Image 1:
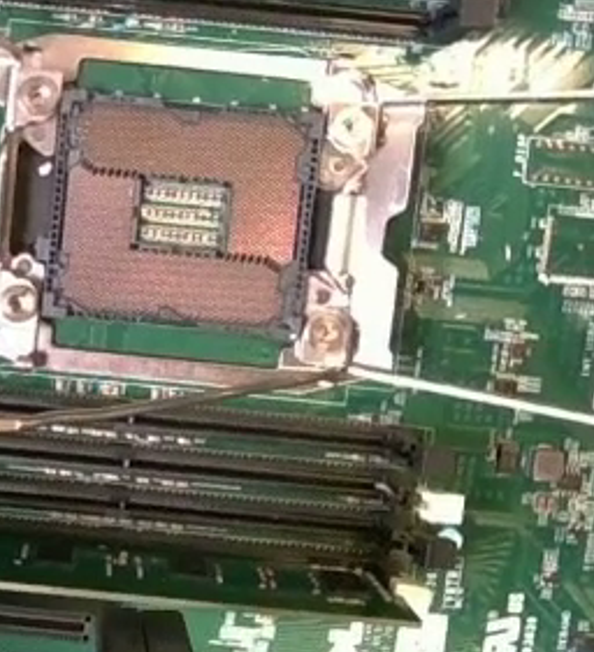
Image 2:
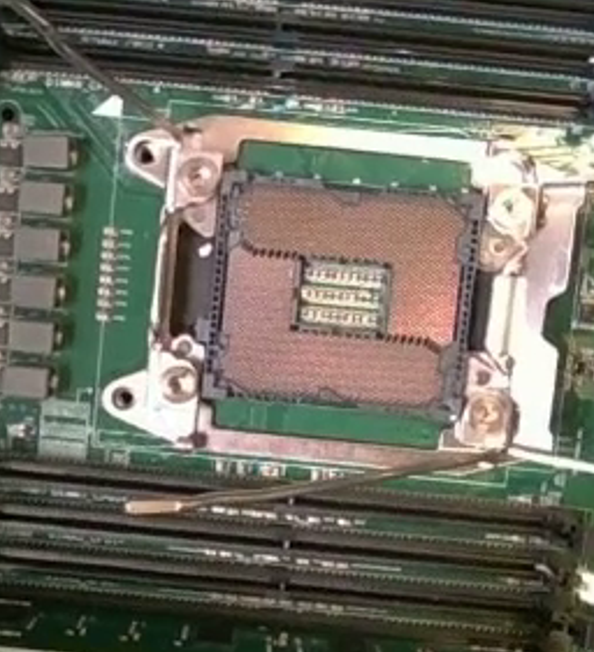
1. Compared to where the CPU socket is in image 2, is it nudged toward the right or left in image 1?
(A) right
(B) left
B
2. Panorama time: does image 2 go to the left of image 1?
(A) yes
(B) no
A
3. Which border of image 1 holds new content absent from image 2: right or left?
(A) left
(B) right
B
